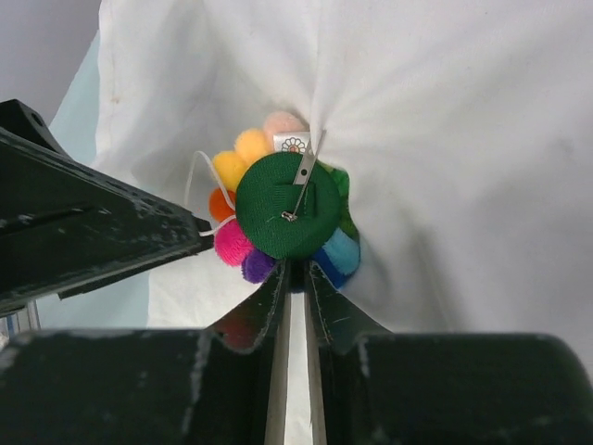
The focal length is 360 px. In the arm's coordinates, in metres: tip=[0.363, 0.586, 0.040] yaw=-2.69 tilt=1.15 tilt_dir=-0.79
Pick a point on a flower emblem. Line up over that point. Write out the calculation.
Flower emblem: at (293, 144)
Spot straight below the gripper: (297, 265)
Error right in the picture ≈ 0.006 m
Error up in the picture ≈ 0.047 m
Picture right, in the arm's axes = (cos(yaw), sin(yaw)) = (cos(-2.69), sin(-2.69)) = (-0.900, -0.436)
Picture up, in the arm's axes = (-sin(yaw), cos(yaw)) = (0.436, -0.900)
Move = error right × picture right + error up × picture up = 0.006 × (-0.900, -0.436) + 0.047 × (0.436, -0.900) = (0.015, -0.045) m
Target = tip + move = (0.363, 0.586) + (0.015, -0.045) = (0.378, 0.541) m
Distance to move = √(0.015² + (-0.045)²) = 0.047 m
Lined up before moving (within 0.02 m)? 0.047 ≥ 0.02, so no
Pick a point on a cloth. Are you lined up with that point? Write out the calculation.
Cloth: at (451, 106)
Spot straight below the gripper: (297, 265)
Error right in the picture ≈ 0.062 m
Error up in the picture ≈ 0.054 m
Picture right, in the arm's axes = (cos(yaw), sin(yaw)) = (cos(-2.69), sin(-2.69)) = (-0.900, -0.436)
Picture up, in the arm's axes = (-sin(yaw), cos(yaw)) = (0.436, -0.900)
Move = error right × picture right + error up × picture up = 0.062 × (-0.900, -0.436) + 0.054 × (0.436, -0.900) = (-0.032, -0.076) m
Target = tip + move = (0.363, 0.586) + (-0.032, -0.076) = (0.331, 0.510) m
Distance to move = √((-0.032)² + (-0.076)²) = 0.082 m
Lined up (within 0.02 m)? 0.082 ≥ 0.02, so no
